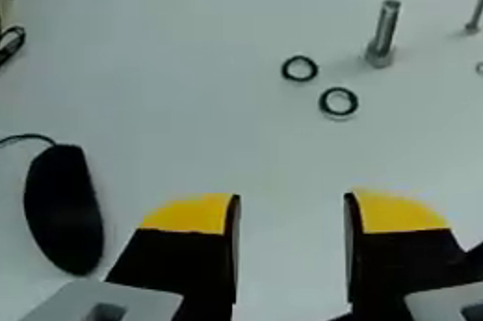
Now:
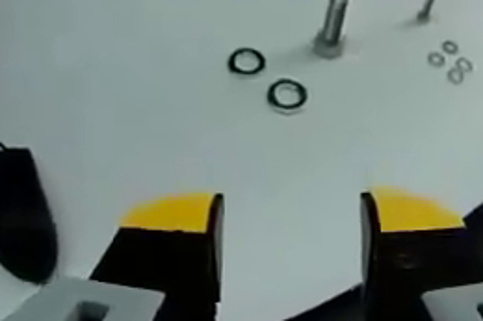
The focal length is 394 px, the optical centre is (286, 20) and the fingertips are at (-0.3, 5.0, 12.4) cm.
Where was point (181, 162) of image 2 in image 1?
[233, 166]
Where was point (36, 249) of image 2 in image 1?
[84, 245]
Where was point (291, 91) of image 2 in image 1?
[343, 99]
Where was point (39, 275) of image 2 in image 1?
[84, 270]
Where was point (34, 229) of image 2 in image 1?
[84, 225]
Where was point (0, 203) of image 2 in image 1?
[50, 198]
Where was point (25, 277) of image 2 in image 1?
[69, 271]
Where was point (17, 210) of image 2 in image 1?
[67, 206]
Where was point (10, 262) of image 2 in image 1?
[57, 257]
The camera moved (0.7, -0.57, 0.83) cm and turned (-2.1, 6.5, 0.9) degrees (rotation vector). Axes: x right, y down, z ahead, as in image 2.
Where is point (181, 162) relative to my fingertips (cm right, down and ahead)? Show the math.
Match in image 1: (233, 166)
Lens distortion: too large to triangulate
Depth by eye ~ 28.7 cm
Right of the camera ~ -8.3 cm
Down from the camera ~ 11.1 cm
From the fingertips = (right, down, depth) - fingertips = (-8.3, 11.1, 28.7) - (-0.3, 5.0, 12.4) = (-8.0, 6.1, 16.3) cm
Would closing now pinch that exact spot? no
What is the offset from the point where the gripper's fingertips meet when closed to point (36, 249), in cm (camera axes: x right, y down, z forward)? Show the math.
Match in image 1: (84, 245)
Lens distortion: too large to triangulate
Depth by eye ~ 20.2 cm
Right of the camera ~ -17.8 cm
Down from the camera ~ 16.2 cm
From the fingertips = (right, down, depth) - fingertips = (-17.8, 16.2, 20.2) - (-0.3, 5.0, 12.4) = (-17.5, 11.2, 7.8) cm
Would closing now pinch that exact spot? no
